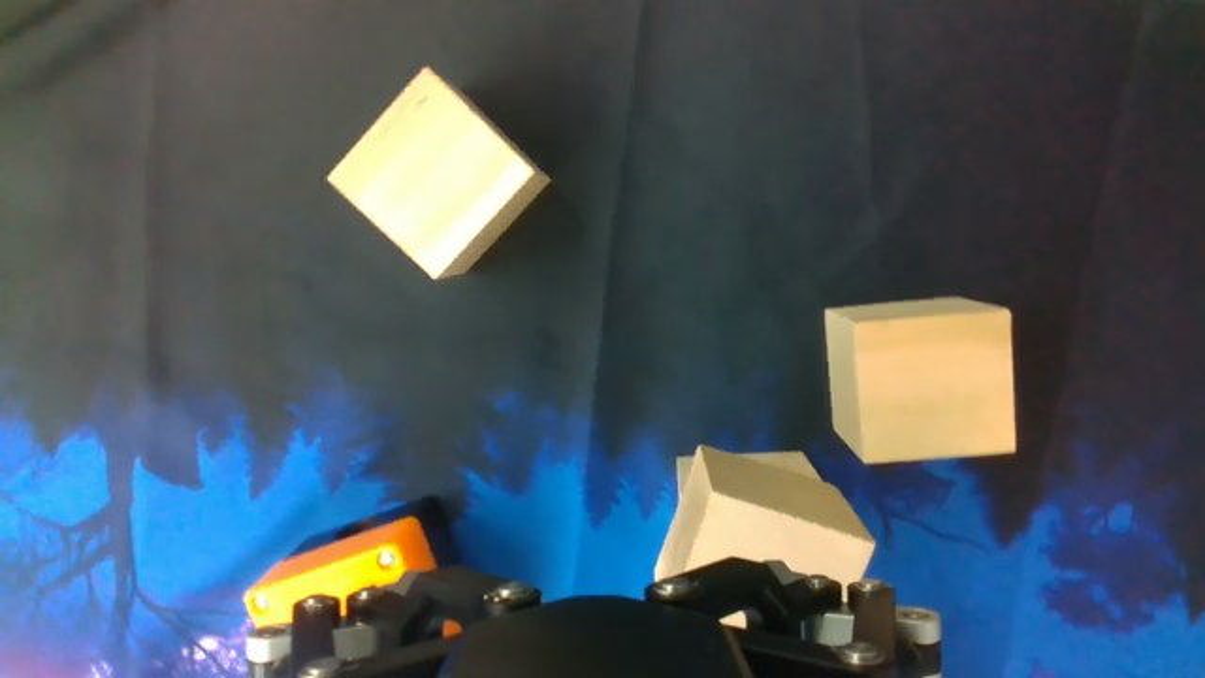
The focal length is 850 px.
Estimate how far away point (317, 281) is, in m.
0.408
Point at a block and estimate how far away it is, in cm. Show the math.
Position in the image: (433, 176)
Opposite edges: (386, 234), (488, 122)
Span in pixels = √((488 - 386)² + (234 - 122)²) = 151 px
Physical span ≈ 6.1 cm
Distance from the camera = focal length × physical span / span in pixels = 850 × 6.1 / 151 = 34.3 cm
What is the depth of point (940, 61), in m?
0.382
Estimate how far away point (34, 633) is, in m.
0.438
